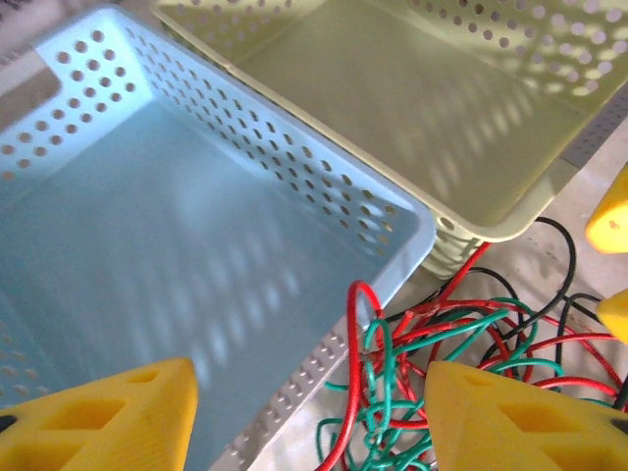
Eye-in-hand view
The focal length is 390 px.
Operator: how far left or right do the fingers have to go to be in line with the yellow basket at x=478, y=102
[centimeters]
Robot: 14 right
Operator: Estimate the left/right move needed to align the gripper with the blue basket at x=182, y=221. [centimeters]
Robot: 9 left
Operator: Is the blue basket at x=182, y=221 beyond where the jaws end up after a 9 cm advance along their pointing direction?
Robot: Yes.
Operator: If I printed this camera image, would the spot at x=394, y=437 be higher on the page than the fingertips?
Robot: No.
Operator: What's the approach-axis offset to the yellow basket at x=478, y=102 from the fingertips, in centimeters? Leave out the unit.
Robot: 26
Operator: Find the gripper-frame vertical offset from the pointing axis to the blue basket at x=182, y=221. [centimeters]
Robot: 4 down
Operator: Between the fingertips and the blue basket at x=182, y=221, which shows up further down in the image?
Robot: The fingertips.
